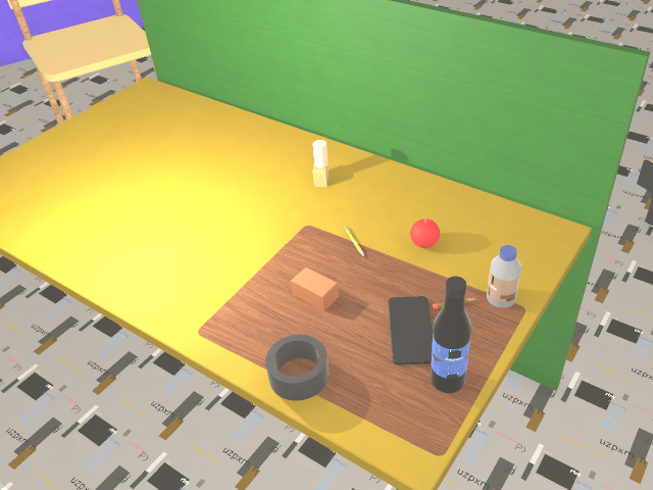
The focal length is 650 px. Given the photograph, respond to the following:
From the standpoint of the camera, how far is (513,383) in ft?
6.051

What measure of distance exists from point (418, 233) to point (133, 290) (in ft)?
1.923

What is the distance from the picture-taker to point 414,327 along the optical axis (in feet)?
3.913

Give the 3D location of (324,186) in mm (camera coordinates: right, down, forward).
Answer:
(-3, -139, 1547)

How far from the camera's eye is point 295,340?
1139 millimetres

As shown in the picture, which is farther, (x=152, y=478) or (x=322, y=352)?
(x=152, y=478)

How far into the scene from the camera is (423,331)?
118.4 cm

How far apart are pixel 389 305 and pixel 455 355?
0.238 meters

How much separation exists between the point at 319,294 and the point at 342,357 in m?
0.132

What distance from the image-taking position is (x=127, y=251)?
1.422 meters

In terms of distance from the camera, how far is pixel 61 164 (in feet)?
5.555

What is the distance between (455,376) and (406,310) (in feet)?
0.648

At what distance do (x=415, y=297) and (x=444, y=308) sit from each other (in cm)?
25.7

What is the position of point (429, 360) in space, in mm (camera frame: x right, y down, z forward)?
(179, 202, 1133)

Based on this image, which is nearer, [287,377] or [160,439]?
[287,377]

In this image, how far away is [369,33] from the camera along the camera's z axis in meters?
1.490

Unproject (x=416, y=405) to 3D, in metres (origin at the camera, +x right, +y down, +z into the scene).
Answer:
(0.150, 0.266, 1.076)

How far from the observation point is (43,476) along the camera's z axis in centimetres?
174.6

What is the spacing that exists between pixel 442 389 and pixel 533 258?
388 millimetres

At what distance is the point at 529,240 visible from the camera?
4.458 ft
